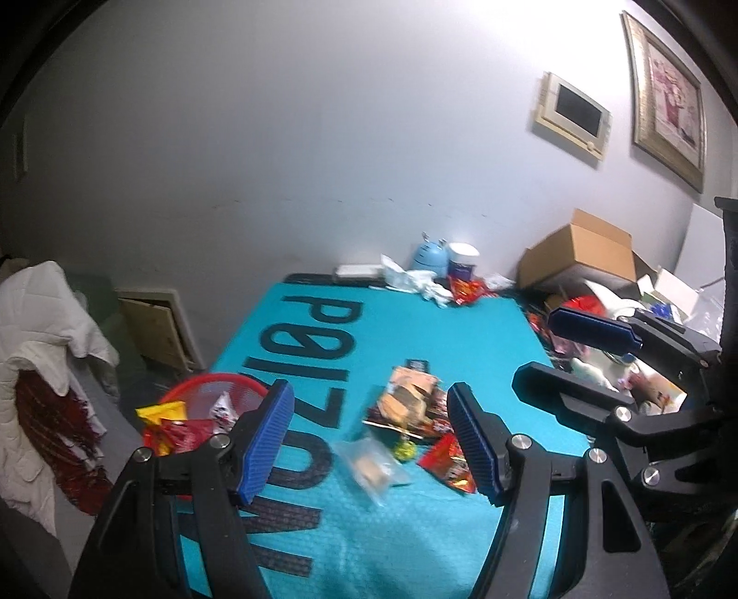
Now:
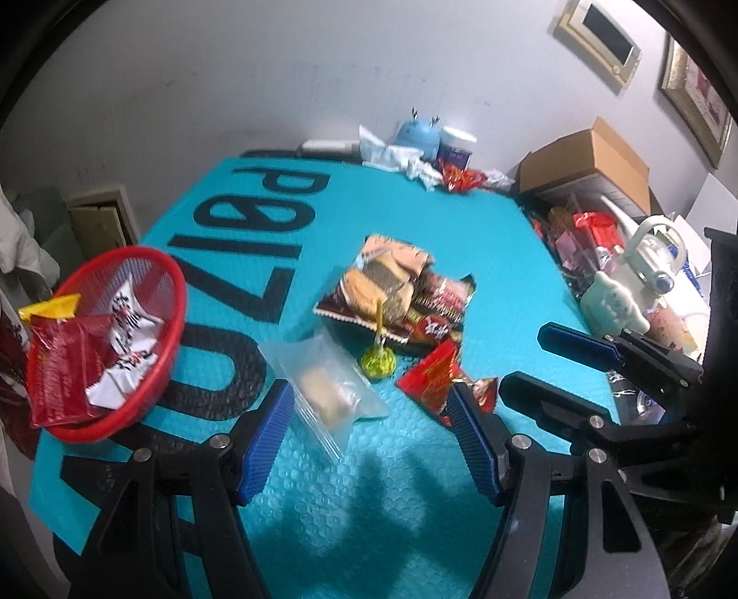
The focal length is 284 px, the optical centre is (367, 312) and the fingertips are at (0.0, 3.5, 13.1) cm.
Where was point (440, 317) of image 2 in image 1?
[444, 419]
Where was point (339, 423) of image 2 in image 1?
[381, 487]
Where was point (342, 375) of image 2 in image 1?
[382, 459]
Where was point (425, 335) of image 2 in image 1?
[435, 431]
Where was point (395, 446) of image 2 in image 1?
[418, 501]
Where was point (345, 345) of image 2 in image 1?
[383, 442]
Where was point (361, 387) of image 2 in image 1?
[394, 465]
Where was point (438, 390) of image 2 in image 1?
[444, 465]
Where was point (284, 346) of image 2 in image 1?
[344, 443]
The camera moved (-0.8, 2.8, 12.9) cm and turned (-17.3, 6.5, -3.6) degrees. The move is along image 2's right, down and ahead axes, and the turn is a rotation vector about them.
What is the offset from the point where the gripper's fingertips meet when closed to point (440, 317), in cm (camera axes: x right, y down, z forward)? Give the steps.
In image 1: (444, 419)
Lens distortion: too large to triangulate
Depth ≈ 21.4 cm
Right of the camera = (x − centre x) × depth ÷ focal length = (440 − 367) × 21.4 ÷ 284 = 5.5 cm
Down from the camera = (y − centre y) × depth ÷ focal length = (317 − 312) × 21.4 ÷ 284 = 0.4 cm
From the fingertips = (right, down, depth) − fingertips = (5.5, 0.4, 21.4) − (0.0, 3.5, 13.1) = (5.5, -3.1, 8.3) cm
Would closing now pinch that exact spot? no
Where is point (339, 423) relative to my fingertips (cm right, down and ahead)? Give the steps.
In image 1: (381, 487)
Lens distortion: too large to triangulate
Depth ≈ 17.0 cm
Right of the camera ≈ -1.8 cm
Down from the camera ≈ 7.0 cm
From the fingertips = (right, down, depth) − fingertips = (-1.8, 7.0, 17.0) − (0.0, 3.5, 13.1) = (-1.8, 3.5, 3.9) cm
Would closing now pinch that exact spot? no
